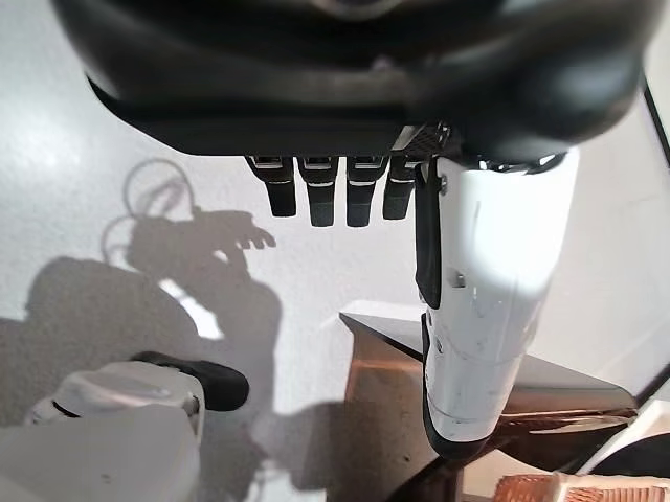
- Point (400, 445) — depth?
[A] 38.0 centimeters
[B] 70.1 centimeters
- [B] 70.1 centimeters
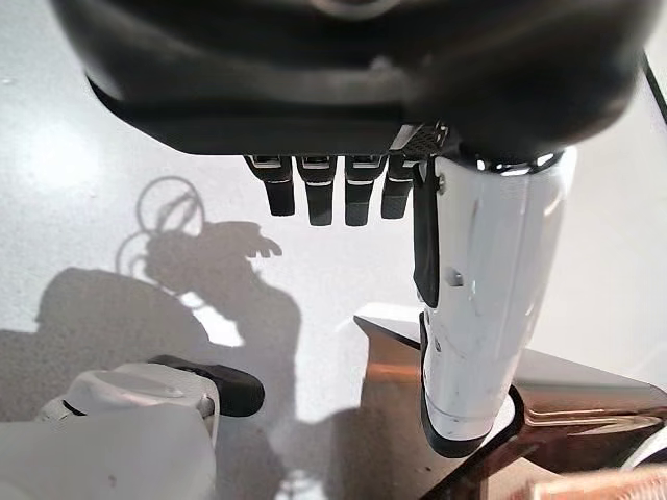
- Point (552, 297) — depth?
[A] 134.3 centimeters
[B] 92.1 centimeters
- [B] 92.1 centimeters
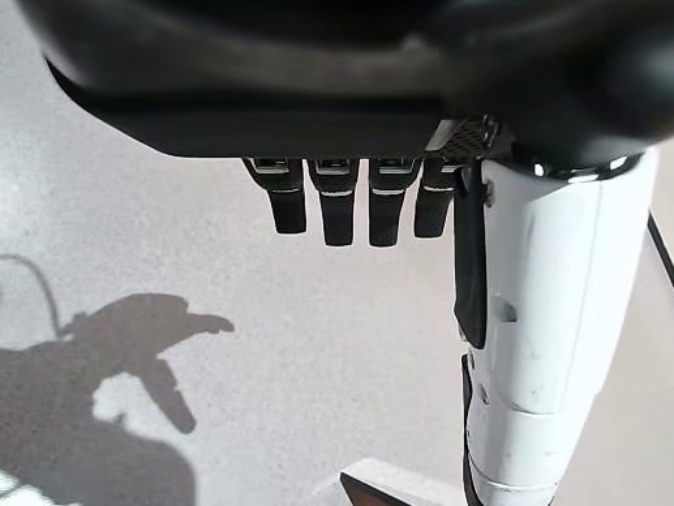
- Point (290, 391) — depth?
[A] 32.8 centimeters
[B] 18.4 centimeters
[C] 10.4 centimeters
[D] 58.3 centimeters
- [D] 58.3 centimeters
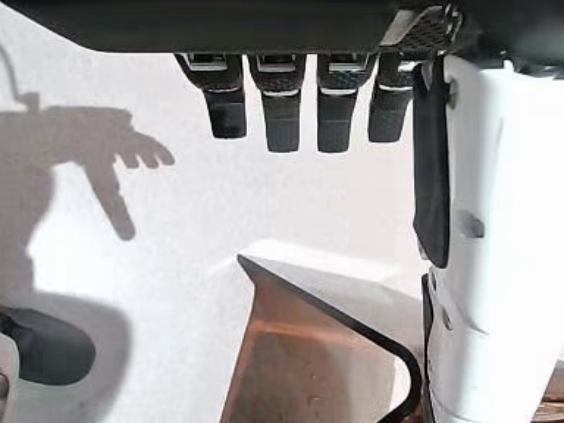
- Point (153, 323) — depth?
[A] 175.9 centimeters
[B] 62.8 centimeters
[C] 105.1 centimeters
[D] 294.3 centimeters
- [B] 62.8 centimeters
